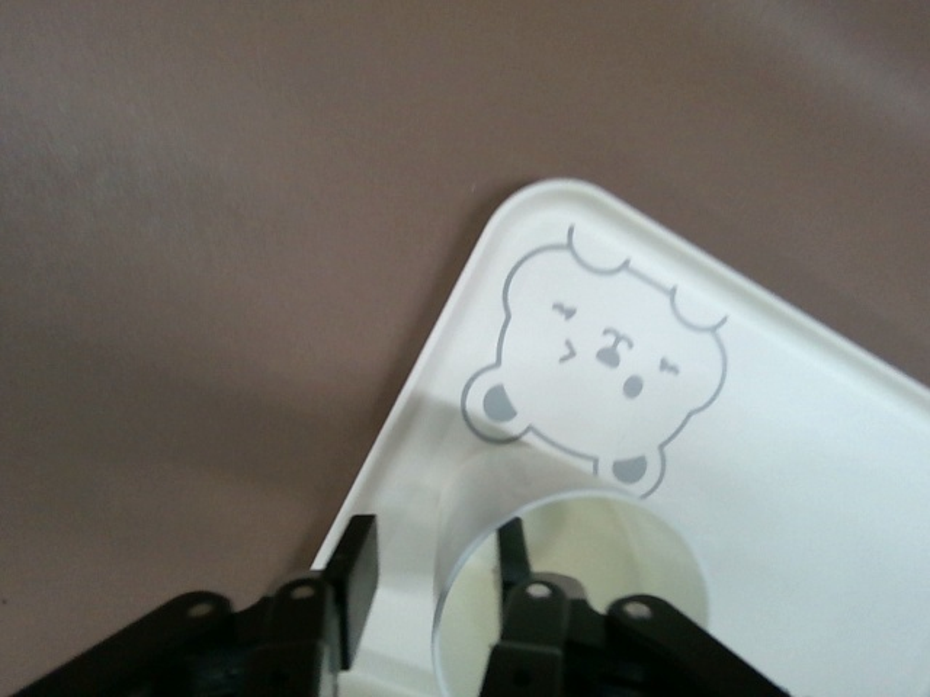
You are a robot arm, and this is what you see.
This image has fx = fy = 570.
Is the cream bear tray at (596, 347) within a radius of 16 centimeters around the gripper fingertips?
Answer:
Yes.
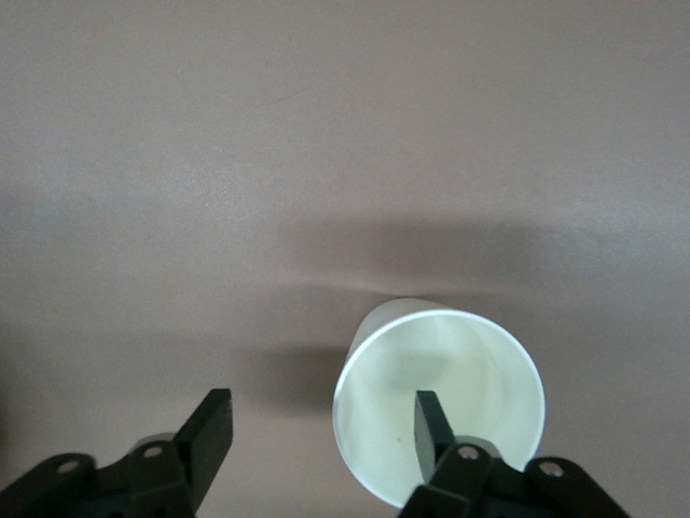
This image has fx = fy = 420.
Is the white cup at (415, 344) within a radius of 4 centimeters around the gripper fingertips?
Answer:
No.
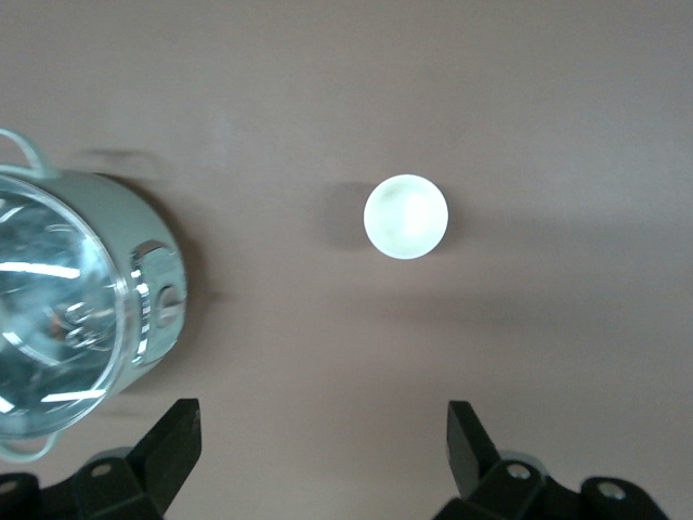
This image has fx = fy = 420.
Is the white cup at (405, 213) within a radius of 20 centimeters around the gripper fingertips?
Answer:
No.
